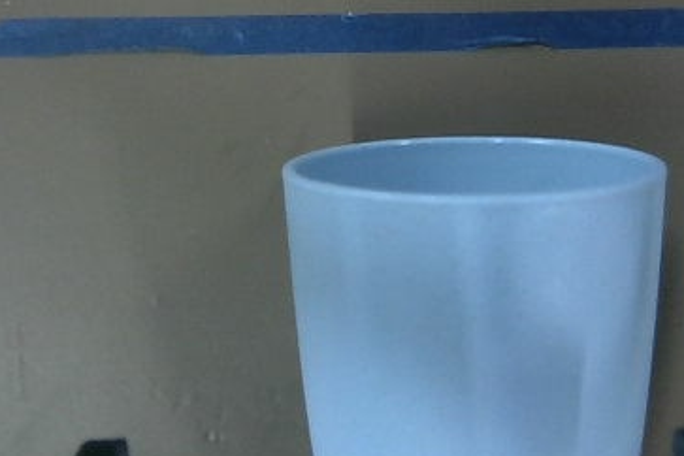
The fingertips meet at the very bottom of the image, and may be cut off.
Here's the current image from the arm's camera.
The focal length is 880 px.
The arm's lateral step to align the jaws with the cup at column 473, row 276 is 1.3 centimetres to the right.
